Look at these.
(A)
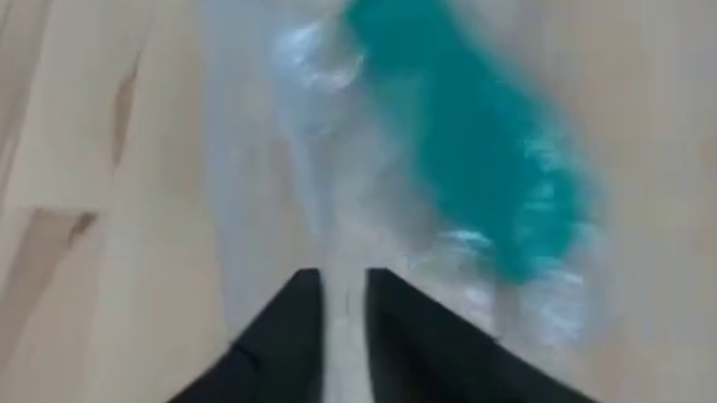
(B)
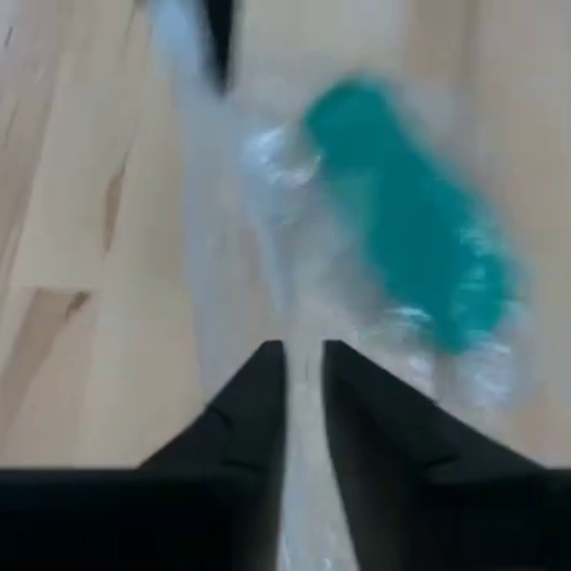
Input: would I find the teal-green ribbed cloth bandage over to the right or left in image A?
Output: right
